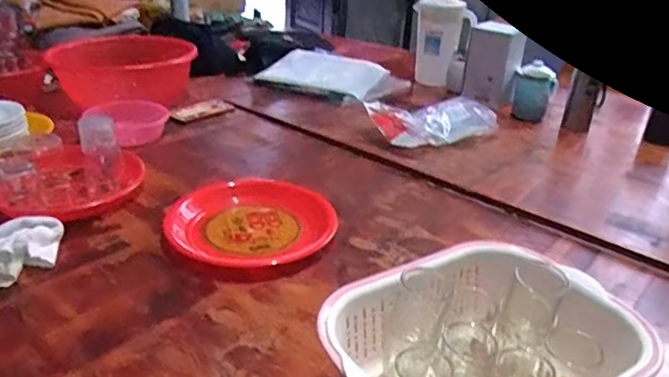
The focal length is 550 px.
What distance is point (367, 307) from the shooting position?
0.580 m

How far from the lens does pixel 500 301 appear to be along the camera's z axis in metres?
0.584

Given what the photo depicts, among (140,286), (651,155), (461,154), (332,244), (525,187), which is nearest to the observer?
(140,286)

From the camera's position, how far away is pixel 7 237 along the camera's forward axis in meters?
0.754

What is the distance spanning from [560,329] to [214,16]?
6.610 feet

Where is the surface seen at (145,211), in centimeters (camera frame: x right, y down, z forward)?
(-31.4, 3.9, 92.0)

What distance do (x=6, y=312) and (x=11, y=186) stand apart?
0.321 metres

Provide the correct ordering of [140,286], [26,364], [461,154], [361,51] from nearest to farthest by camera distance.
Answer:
[26,364] < [140,286] < [461,154] < [361,51]

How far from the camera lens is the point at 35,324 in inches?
26.37

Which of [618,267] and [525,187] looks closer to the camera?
[618,267]

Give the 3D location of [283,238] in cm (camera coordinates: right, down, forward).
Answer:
(-7.9, 7.7, 85.6)

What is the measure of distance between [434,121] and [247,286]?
2.056 ft

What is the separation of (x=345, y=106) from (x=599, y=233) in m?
0.720

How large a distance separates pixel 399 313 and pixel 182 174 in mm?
666

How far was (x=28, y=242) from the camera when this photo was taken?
76.7 centimetres

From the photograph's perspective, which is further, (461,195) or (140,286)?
(461,195)

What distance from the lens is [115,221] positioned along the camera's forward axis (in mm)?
883

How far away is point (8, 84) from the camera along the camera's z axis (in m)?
1.369

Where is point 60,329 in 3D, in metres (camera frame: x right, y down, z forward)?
(-0.332, 0.171, 0.670)

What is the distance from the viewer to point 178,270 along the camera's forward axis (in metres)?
0.779

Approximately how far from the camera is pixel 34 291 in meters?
0.733

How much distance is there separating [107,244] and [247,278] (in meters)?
0.236

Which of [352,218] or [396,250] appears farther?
[352,218]
